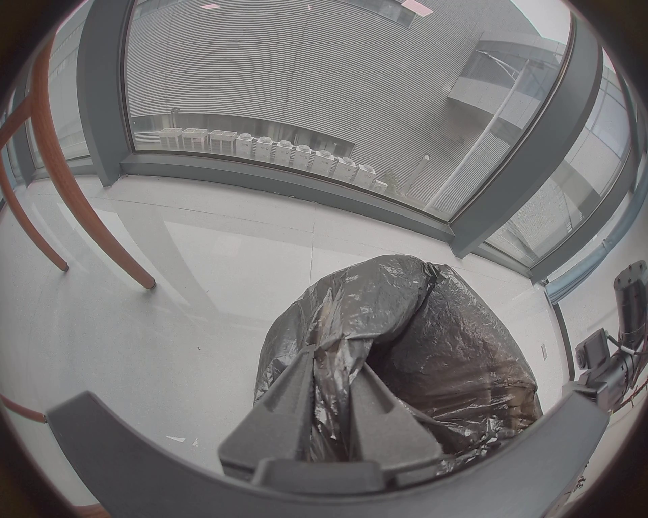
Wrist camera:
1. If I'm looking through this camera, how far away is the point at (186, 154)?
46.3cm
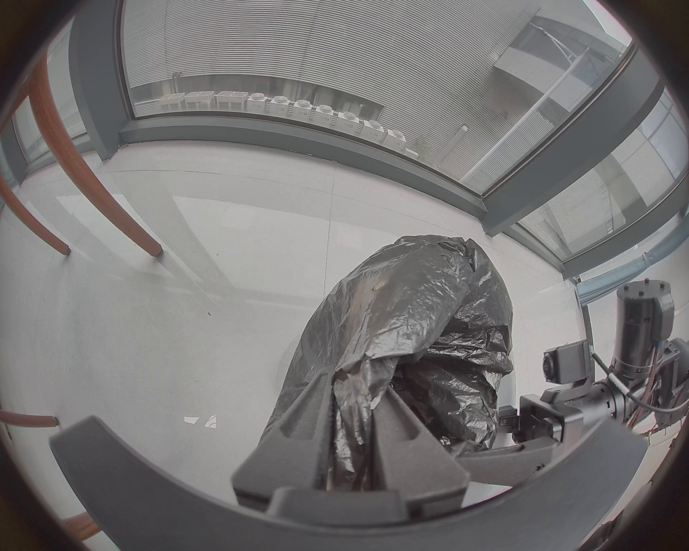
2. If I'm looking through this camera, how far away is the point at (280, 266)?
34.3cm
